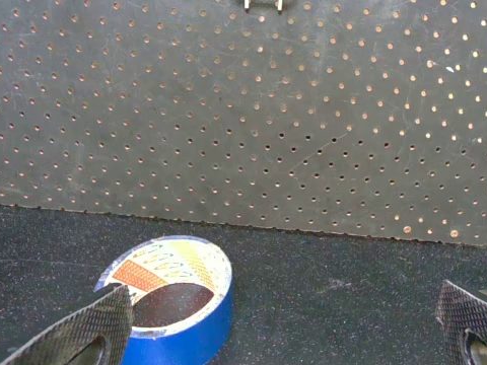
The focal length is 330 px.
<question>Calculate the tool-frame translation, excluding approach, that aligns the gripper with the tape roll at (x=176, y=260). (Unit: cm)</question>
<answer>left: 9.2 centimetres, down: 10.8 centimetres</answer>
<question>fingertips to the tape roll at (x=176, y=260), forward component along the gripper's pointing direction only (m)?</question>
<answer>0.135 metres</answer>
